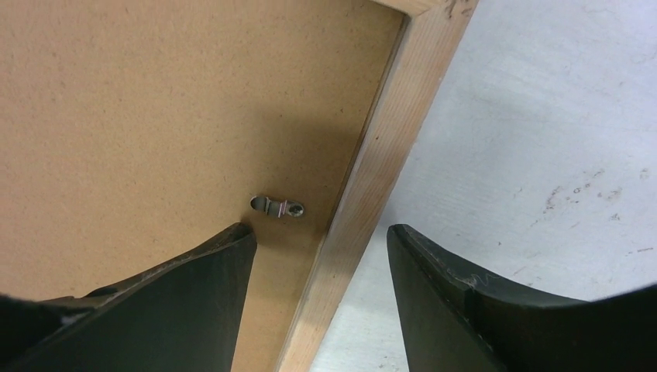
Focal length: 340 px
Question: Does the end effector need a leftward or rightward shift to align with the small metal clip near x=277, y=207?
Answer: left

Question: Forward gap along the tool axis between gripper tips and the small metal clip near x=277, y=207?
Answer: about 0.5 cm

